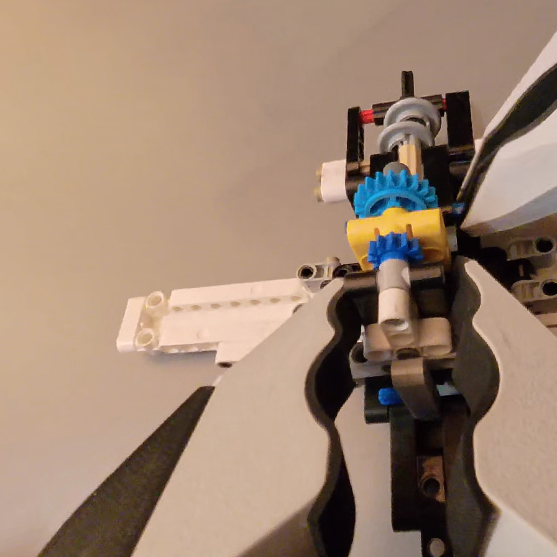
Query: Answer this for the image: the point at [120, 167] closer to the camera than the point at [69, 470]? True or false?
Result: False.
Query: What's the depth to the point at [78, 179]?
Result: 274 millimetres.
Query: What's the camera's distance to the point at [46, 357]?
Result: 236 millimetres.
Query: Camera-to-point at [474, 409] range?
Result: 96 millimetres.
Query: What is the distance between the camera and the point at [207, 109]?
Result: 259 millimetres.
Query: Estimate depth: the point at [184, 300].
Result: 209 millimetres.
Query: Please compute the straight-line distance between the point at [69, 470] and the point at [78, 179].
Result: 136 millimetres.
